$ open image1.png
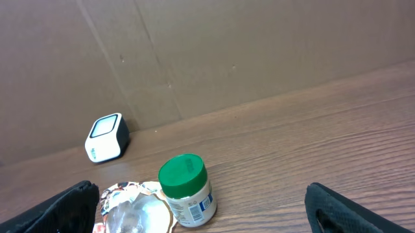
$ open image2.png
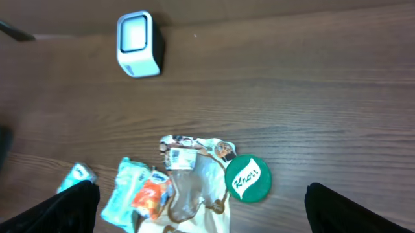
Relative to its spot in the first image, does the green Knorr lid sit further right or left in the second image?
right

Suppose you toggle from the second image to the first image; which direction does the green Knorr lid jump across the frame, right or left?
left

